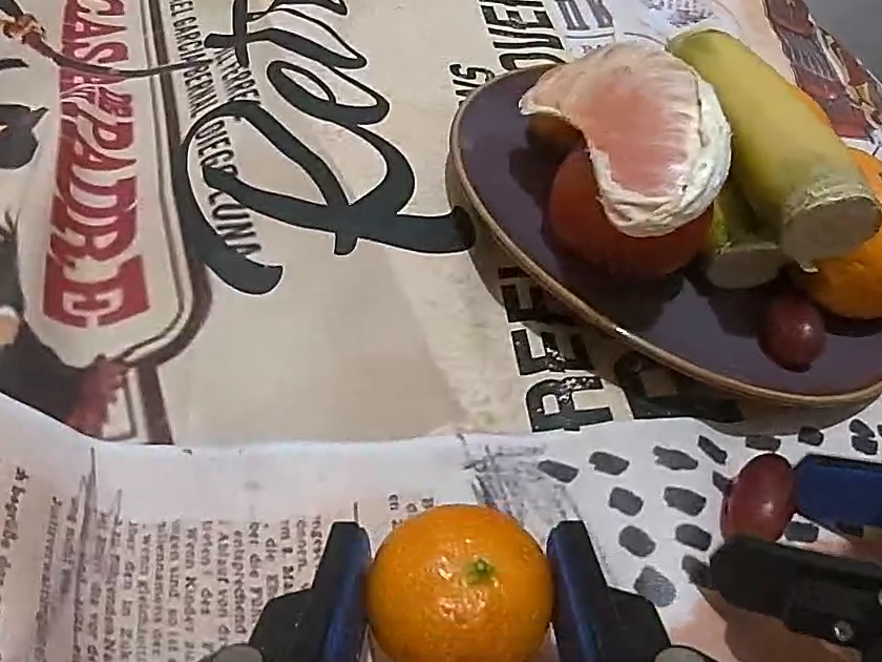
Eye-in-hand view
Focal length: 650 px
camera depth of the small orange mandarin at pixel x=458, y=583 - 10.1cm
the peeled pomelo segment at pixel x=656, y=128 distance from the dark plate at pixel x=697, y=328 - 7.2cm
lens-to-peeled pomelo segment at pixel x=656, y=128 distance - 15.2cm
